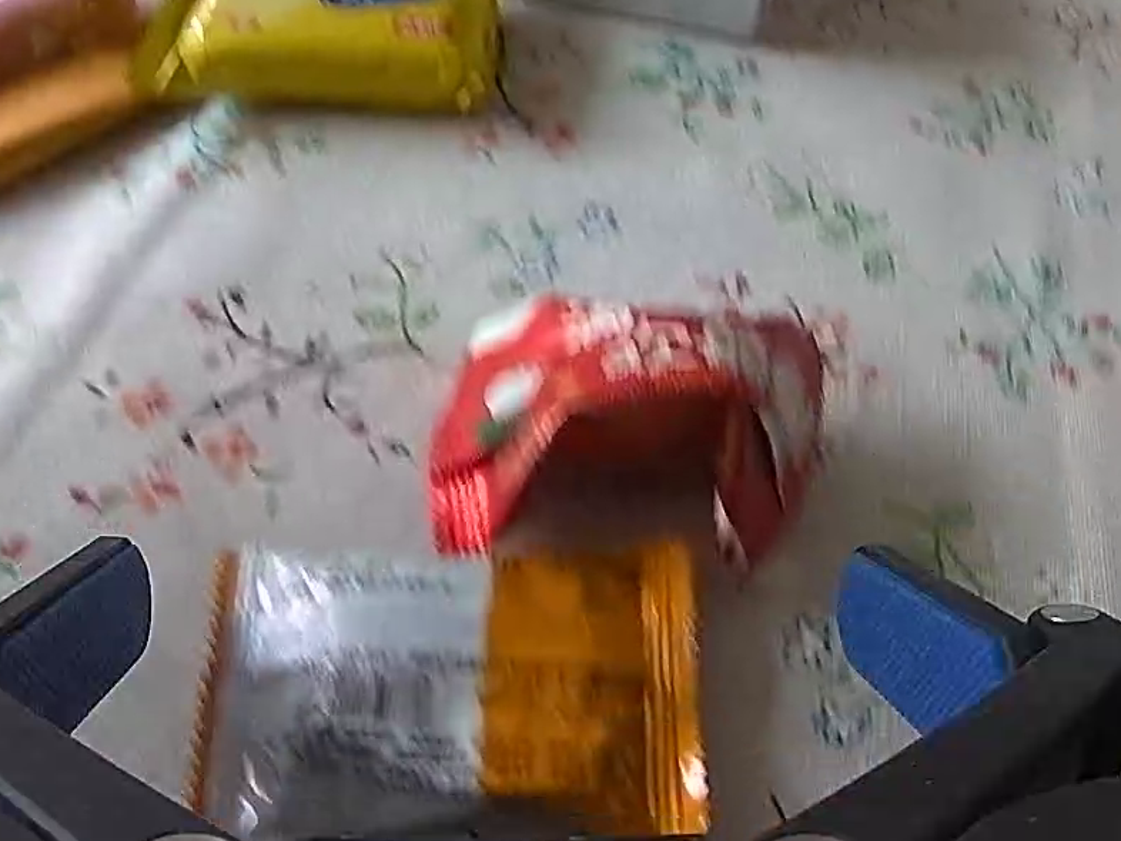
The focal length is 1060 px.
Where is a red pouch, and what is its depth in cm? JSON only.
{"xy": [623, 401], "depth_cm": 15.6}
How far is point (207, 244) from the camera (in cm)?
22.0
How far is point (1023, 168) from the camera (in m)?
0.252
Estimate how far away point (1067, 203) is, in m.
0.243
